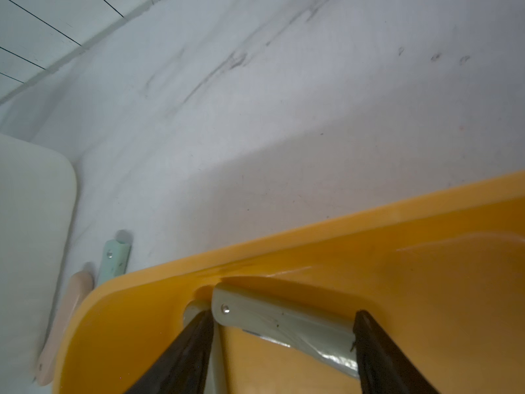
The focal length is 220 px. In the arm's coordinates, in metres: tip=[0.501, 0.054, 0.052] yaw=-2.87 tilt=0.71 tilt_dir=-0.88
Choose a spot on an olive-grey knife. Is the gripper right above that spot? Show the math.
Olive-grey knife: pixel (276, 323)
Spot straight below the gripper: (291, 316)
Offset right in the picture ~ -0.007 m
Offset up in the picture ~ -0.004 m
Picture right, in the arm's axes = (cos(yaw), sin(yaw)) = (cos(-2.87), sin(-2.87)) = (-0.963, -0.268)
Picture up, in the arm's axes = (-sin(yaw), cos(yaw)) = (0.268, -0.963)
Move = offset right * picture right + offset up * picture up = -0.007 * (-0.963, -0.268) + (-0.004) * (0.268, -0.963) = (0.006, 0.006) m
Target = tip + move = (0.501, 0.054) + (0.006, 0.006) = (0.507, 0.060) m
Distance to move = sqrt(0.006**2 + 0.006**2) = 0.008 m
Lined up (within 0.02 m)? 0.008 < 0.02, so yes
